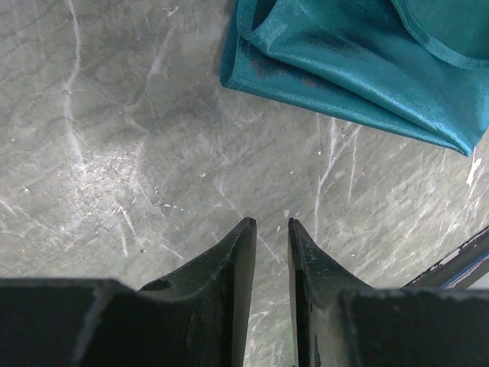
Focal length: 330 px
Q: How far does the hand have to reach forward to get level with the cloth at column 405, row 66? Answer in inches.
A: 4.3 in.
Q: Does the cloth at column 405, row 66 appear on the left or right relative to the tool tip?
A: Right.
